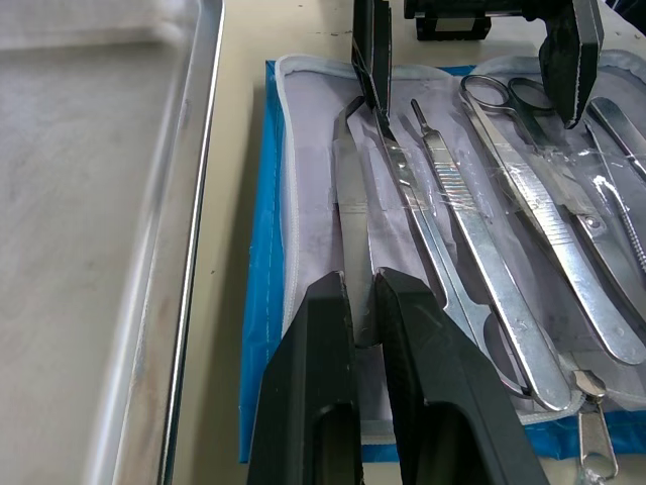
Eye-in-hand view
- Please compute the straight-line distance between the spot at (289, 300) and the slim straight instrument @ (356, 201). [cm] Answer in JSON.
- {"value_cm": 4.2}
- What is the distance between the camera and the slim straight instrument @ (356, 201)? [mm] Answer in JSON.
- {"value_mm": 126}
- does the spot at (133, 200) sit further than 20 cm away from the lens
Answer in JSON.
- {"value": false}
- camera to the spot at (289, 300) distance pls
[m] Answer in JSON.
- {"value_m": 0.102}
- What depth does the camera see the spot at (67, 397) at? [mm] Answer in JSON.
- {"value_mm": 115}
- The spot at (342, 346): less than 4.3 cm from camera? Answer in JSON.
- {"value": false}
